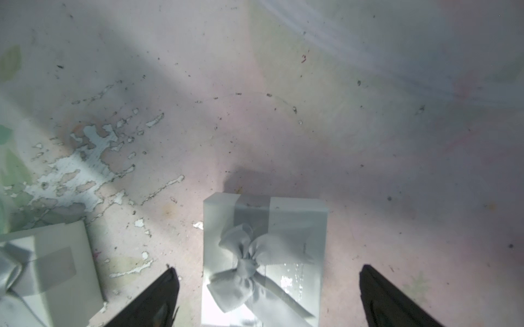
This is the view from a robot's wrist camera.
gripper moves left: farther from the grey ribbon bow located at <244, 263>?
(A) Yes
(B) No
(B) No
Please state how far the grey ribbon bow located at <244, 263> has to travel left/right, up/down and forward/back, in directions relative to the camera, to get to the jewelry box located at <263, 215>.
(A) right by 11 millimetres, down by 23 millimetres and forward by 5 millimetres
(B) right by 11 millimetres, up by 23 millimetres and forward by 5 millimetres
(B) right by 11 millimetres, up by 23 millimetres and forward by 5 millimetres
